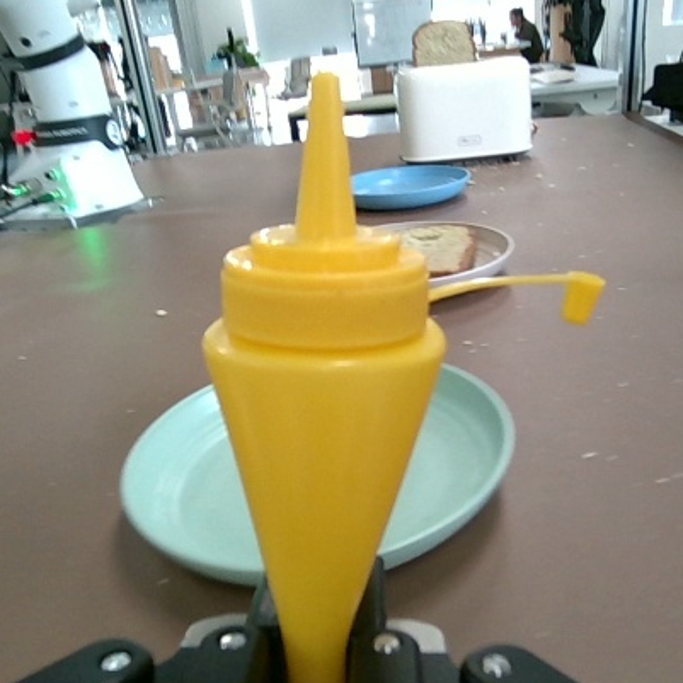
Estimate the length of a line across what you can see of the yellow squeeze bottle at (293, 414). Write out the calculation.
Actual span ≈ 3.4 cm
Edge pixels: (219, 395), (413, 445)
Span in the image = √((413 - 219)² + (445 - 395)²) = 200 px
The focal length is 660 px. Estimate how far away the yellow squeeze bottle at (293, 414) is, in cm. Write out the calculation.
Distance = focal length · actual span / span in the image = 660 · 3.4 / 200 = 11.2 cm
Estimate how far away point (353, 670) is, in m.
0.111
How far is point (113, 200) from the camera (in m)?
1.050
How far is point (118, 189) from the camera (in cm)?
105.7
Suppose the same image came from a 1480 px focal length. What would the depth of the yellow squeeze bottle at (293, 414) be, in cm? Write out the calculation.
Distance = focal length · actual span / span in the image = 1480 · 3.4 / 200 = 25.2 cm
